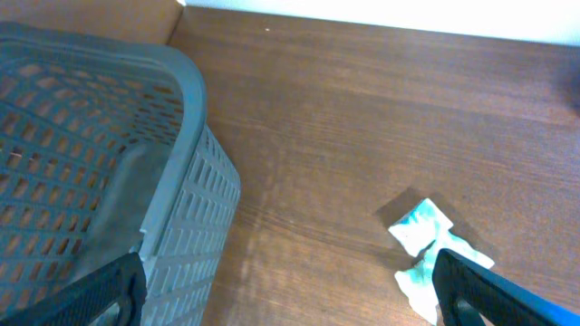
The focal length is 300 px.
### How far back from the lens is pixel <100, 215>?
50.9 centimetres

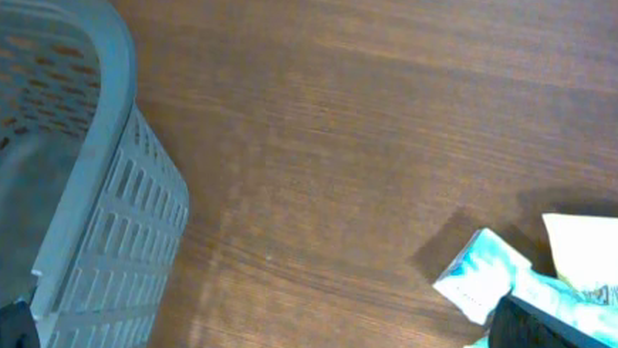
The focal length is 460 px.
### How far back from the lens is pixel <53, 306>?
20.2 centimetres

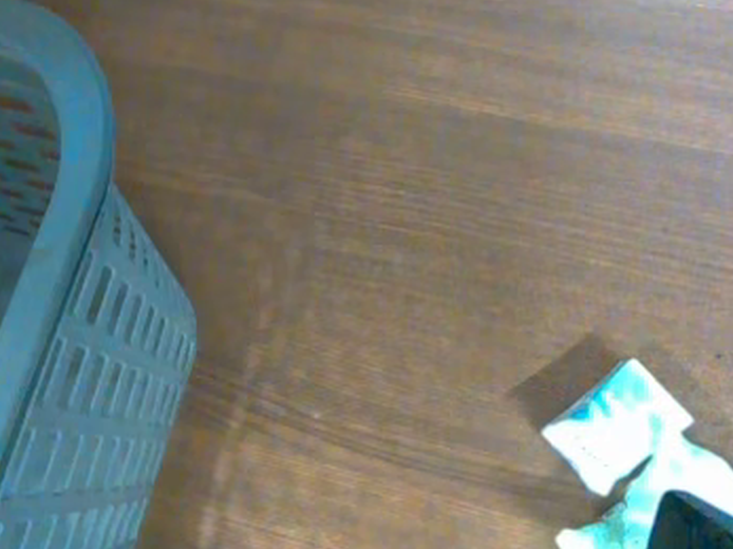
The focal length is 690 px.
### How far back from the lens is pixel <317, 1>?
58.0 centimetres

